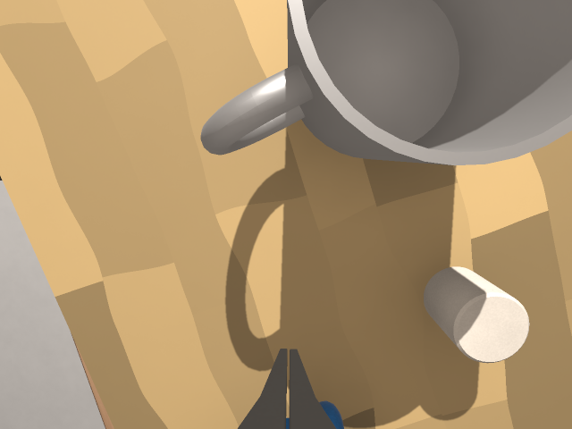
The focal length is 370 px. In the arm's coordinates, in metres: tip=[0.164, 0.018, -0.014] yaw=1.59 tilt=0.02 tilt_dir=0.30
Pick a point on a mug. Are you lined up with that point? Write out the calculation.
Mug: at (414, 80)
Where the gripper would land: (288, 280)
Offset right in the picture ≈ 0.056 m
Offset up in the picture ≈ 0.098 m
Picture right, in the arm's axes = (cos(yaw), sin(yaw)) = (cos(1.59), sin(1.59)) = (-0.019, 1.000)
Picture up, in the arm's axes = (-sin(yaw), cos(yaw)) = (-1.000, -0.019)
Move = offset right × picture right + offset up × picture up = 0.056 × (-0.019, 1.000) + 0.098 × (-1.000, -0.019) = (-0.099, 0.054) m
New position = tip + move = (0.164, 0.018) + (-0.099, 0.054) = (0.065, 0.072) m
Distance to move = √((-0.099)² + 0.054²) = 0.113 m
Lined up (within 0.02 m)? 0.113 ≥ 0.02, so no
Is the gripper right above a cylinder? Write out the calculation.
Cylinder: at (476, 315)
Where the gripper would land: (288, 280)
Offset right in the picture ≈ 0.078 m
Offset up in the picture ≈ 0.000 m
Picture right, in the arm's axes = (cos(yaw), sin(yaw)) = (cos(1.59), sin(1.59)) = (-0.019, 1.000)
Picture up, in the arm's axes = (-sin(yaw), cos(yaw)) = (-1.000, -0.019)
Move = offset right × picture right + offset up × picture up = 0.078 × (-0.019, 1.000) + 0.000 × (-1.000, -0.019) = (-0.001, 0.078) m
New position = tip + move = (0.164, 0.018) + (-0.001, 0.078) = (0.163, 0.096) m
Distance to move = √((-0.001)² + 0.078²) = 0.078 m
Lined up (within 0.02 m)? 0.078 ≥ 0.02, so no
